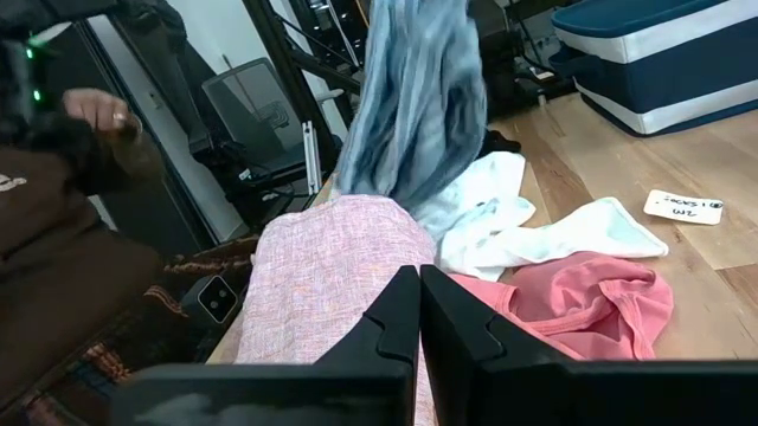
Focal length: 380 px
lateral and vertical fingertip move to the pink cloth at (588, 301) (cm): 12.7 to the right; 9.1 down
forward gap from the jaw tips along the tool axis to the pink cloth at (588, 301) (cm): 12.8
